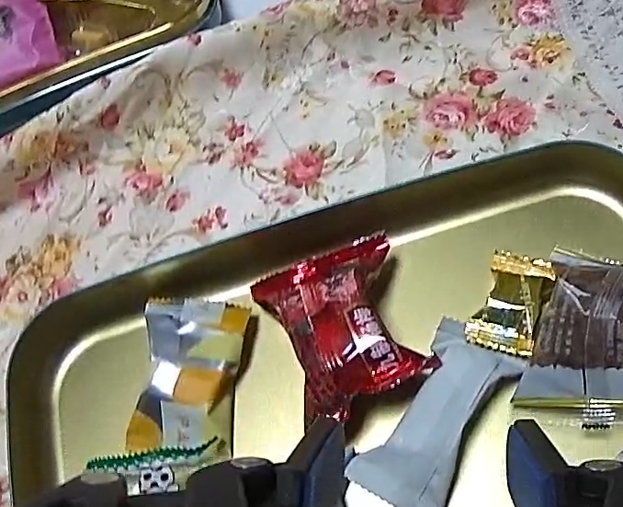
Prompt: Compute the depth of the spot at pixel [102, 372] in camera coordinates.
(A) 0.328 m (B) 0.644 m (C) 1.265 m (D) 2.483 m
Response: A

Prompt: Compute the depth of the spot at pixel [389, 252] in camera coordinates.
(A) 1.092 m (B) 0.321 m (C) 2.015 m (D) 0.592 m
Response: B

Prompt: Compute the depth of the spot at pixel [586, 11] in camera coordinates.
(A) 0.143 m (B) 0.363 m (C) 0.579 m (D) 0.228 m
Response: B

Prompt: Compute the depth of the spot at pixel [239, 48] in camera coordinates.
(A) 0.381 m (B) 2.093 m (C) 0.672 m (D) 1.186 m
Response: A

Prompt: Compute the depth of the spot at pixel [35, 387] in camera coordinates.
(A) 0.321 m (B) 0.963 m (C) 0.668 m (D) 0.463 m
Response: A

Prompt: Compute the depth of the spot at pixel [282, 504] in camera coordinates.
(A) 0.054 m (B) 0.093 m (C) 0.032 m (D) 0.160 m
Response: B

